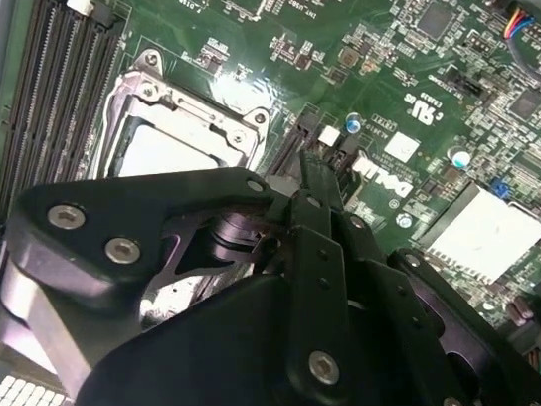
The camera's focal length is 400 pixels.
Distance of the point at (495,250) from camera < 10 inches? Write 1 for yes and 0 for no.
1
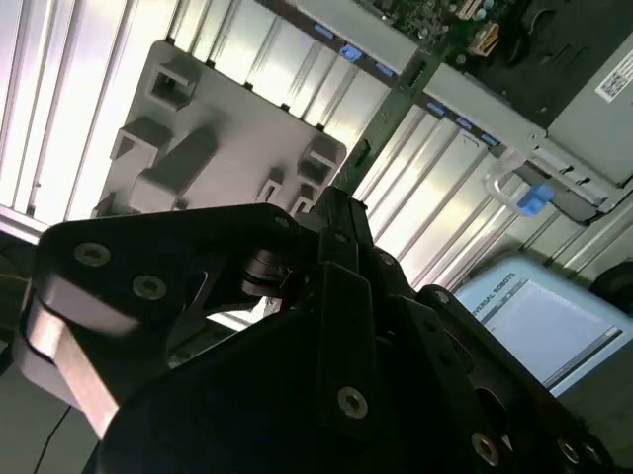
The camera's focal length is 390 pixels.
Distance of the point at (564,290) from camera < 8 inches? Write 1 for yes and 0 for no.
0
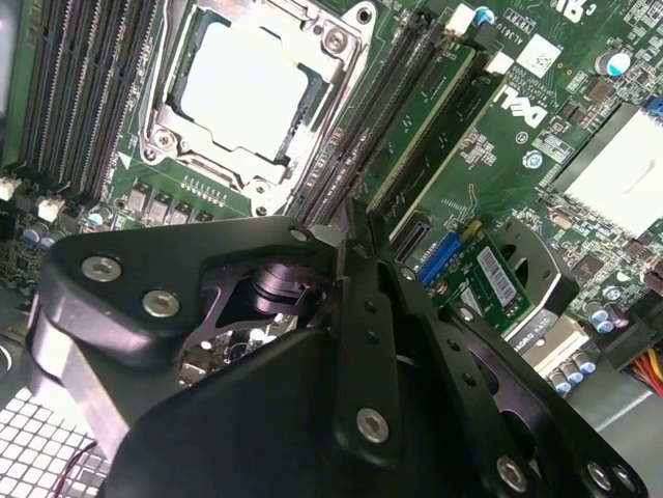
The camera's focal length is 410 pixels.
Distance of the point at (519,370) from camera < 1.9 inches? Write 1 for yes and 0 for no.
0
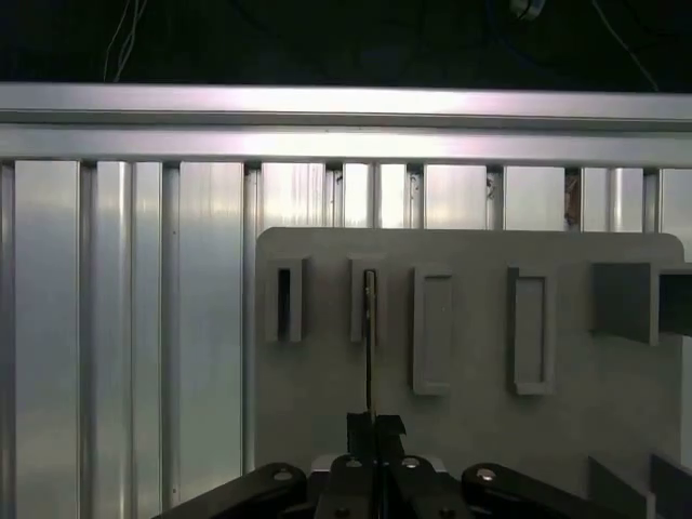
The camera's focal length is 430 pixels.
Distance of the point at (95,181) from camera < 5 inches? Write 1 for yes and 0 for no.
0
